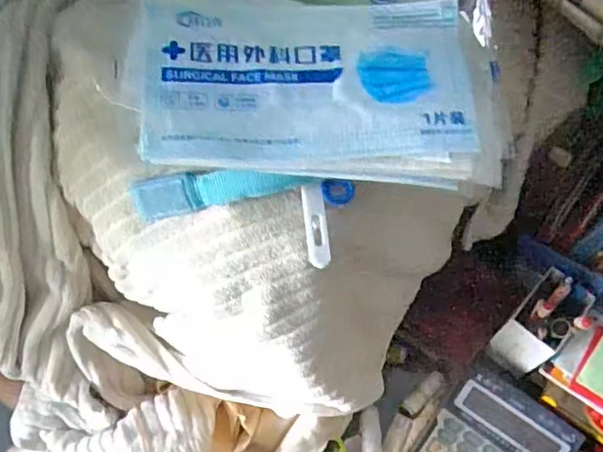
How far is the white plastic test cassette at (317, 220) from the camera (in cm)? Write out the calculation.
Endpoints: (311, 182), (320, 269)
True size ≈ 5.1 cm
Apparent size = √((320 - 311)² + (269 - 182)²) = 87 px
Focal length ≈ 580 px
Distance = focal length × true size / apparent size = 580 × 5.1 / 87 = 34.0 cm
